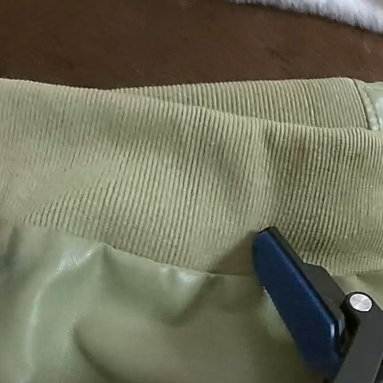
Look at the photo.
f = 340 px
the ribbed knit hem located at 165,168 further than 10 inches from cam Nope
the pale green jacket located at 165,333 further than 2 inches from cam Yep
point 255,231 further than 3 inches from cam Yep
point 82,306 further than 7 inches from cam Nope
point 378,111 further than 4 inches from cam Yep
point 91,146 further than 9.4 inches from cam Nope
